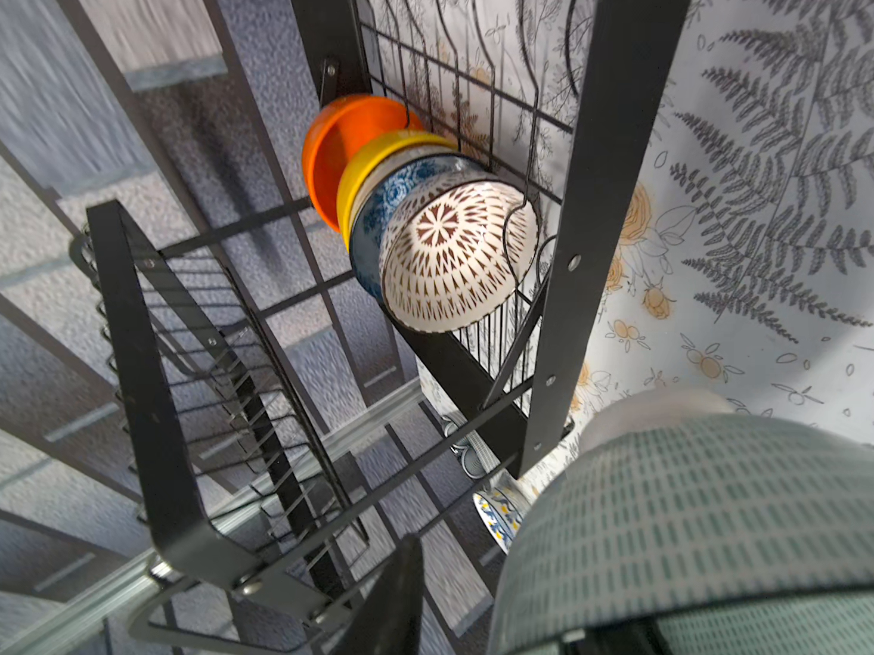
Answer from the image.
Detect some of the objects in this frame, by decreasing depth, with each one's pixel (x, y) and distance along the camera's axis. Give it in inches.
- blue patterned bowl: [502, 519], 25.0 in
- white brown patterned bowl: [449, 258], 12.3 in
- orange bowl: [347, 124], 11.9 in
- yellow bowl: [362, 164], 10.1 in
- blue patterned bowl: [368, 229], 9.7 in
- yellow bowl: [396, 161], 9.6 in

